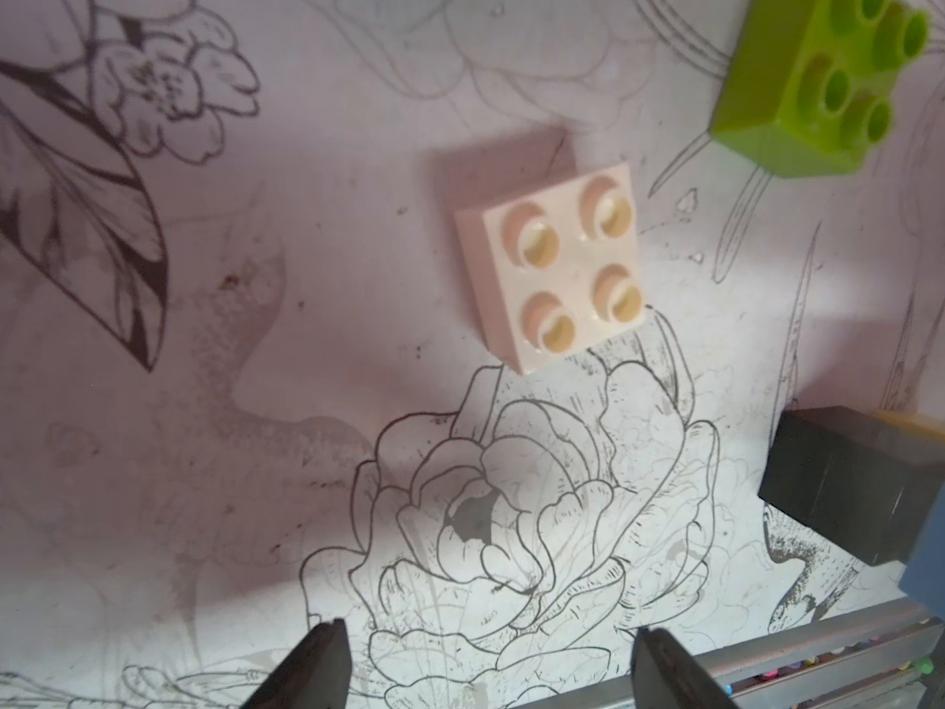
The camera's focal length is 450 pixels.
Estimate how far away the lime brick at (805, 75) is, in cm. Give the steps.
Real size ≈ 3.6 cm
Endpoints: (736, 49), (893, 109)
Size in pixels = √((893 − 736)² + (109 − 49)²) = 168 px
Depth = focal length × real size ÷ size in pixels = 450 × 3.6 ÷ 168 = 9.6 cm
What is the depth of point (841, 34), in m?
0.095
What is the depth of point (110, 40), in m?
0.071
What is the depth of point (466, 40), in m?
0.088
